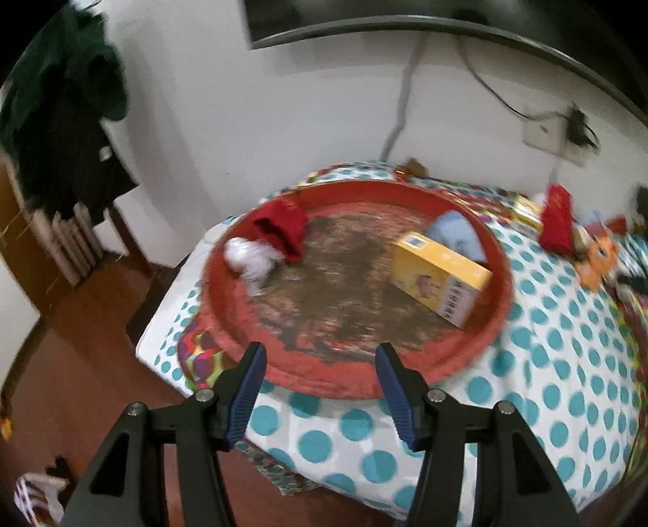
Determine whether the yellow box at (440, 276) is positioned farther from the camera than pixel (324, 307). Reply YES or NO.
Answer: NO
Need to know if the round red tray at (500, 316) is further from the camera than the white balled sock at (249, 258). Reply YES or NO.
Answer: NO
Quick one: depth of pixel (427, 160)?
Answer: 43.3 centimetres
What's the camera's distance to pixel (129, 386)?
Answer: 85.8 centimetres
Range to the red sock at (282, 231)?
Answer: 26.5 centimetres
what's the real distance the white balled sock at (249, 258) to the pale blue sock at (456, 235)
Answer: 21.7 centimetres
